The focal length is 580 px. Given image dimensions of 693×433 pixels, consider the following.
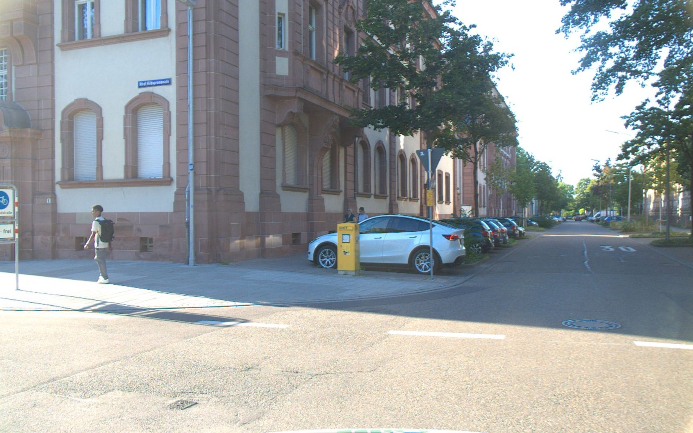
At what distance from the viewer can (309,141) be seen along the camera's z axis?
23206mm

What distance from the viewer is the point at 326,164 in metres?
25.6

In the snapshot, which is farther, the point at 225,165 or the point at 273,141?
the point at 273,141

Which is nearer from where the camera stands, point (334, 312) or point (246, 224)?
point (334, 312)

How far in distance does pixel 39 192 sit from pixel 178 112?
234 inches

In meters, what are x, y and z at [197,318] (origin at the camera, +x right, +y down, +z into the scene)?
(-2.40, 1.56, 9.05)

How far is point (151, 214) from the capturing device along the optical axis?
1793 centimetres

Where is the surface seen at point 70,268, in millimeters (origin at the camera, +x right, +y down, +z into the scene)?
(-7875, 1479, 16273)

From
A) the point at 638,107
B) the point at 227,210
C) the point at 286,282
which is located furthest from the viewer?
the point at 638,107

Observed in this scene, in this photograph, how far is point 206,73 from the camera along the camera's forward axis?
17099 mm

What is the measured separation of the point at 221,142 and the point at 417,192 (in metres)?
23.5

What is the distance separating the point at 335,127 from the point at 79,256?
412 inches

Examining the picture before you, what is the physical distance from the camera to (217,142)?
17.2 metres

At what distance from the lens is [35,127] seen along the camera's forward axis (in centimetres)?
1943

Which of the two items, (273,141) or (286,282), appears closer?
(286,282)

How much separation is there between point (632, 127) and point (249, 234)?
71.7ft

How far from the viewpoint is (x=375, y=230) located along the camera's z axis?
1678 cm

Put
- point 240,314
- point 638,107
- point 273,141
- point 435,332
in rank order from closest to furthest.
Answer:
1. point 435,332
2. point 240,314
3. point 273,141
4. point 638,107

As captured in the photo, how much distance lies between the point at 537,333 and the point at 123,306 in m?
7.07

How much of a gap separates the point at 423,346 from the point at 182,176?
12297 mm

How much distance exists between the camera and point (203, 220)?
16.9 meters

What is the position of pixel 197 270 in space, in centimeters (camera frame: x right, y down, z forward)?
(-402, 144, 1520)

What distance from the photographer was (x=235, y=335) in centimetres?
761
